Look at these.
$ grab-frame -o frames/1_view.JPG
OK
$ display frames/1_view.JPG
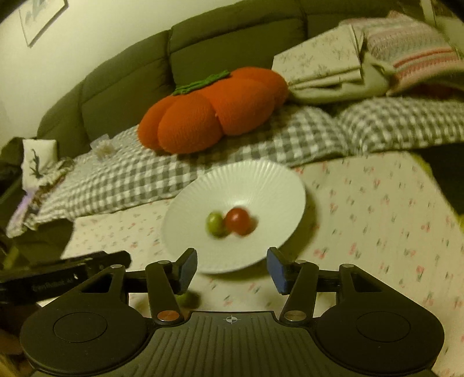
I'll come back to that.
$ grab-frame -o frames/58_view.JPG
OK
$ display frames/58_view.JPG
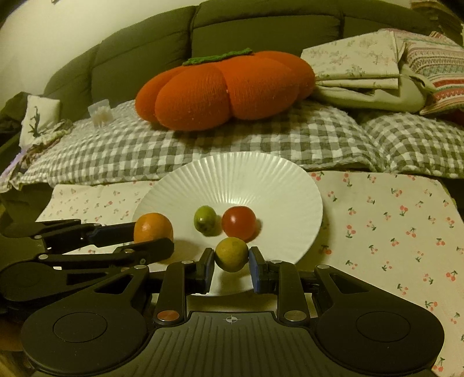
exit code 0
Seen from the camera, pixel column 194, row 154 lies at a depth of 33.4 centimeters.
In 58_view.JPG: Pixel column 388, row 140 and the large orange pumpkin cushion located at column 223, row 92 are 29.2 centimeters apart.
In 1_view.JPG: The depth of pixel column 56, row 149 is 91.8 centimeters.
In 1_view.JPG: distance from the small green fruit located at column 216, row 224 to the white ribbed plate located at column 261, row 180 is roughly 10.2 centimeters
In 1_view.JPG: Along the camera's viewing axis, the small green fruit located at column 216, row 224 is 30.1 centimeters out.
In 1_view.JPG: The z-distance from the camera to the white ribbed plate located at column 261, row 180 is 33.9 centimeters.
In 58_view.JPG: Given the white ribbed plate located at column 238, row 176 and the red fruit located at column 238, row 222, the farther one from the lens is the white ribbed plate.
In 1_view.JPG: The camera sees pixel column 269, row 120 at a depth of 43.3 centimeters.
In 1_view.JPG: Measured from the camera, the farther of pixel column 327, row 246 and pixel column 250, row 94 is pixel column 250, row 94.
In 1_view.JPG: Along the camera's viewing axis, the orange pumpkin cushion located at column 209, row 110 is 36.1 centimeters out.
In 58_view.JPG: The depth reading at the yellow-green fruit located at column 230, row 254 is 12.7 centimeters.
